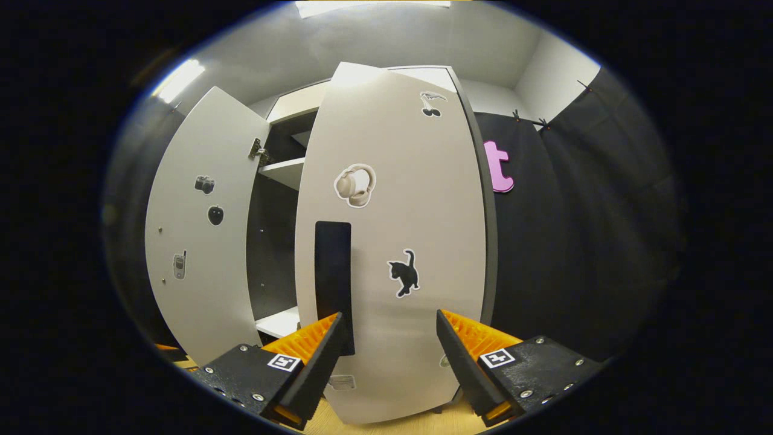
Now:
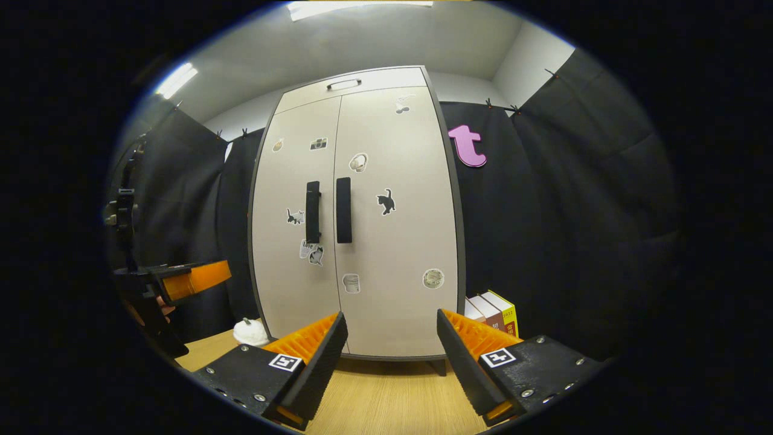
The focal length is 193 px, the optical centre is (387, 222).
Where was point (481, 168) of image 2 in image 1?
[507, 194]
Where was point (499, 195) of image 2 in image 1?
[526, 226]
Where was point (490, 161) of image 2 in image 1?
[518, 186]
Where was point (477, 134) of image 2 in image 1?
[504, 152]
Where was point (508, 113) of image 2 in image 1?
[537, 128]
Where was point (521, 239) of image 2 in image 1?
[544, 276]
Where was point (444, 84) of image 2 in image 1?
[465, 94]
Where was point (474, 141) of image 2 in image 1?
[502, 161]
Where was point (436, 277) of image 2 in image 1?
hidden
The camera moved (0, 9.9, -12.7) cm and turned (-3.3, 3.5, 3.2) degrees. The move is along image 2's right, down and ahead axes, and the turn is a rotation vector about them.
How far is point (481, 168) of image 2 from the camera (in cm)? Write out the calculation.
Match in image 1: (507, 194)
Lens distortion: too large to triangulate
Depth by eye ≈ 87.3 cm
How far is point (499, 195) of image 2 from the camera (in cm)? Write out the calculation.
Match in image 1: (526, 226)
Lens distortion: too large to triangulate
Depth by eye ≈ 84.0 cm
